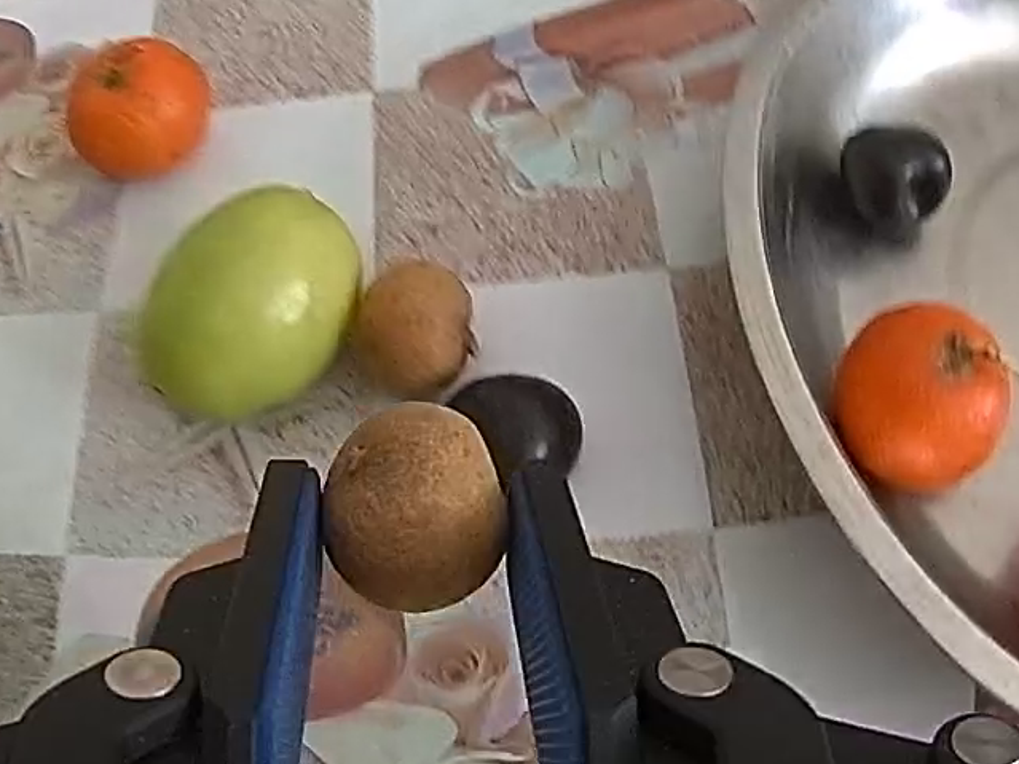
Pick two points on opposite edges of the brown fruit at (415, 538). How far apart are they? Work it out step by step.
True span ≈ 2.6 cm
Endpoints: (415, 402), (415, 614)
Span in pixels = 614 - 402 = 212 px
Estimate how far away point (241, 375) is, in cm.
18.1
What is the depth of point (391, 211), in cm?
23.0
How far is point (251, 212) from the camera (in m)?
0.190
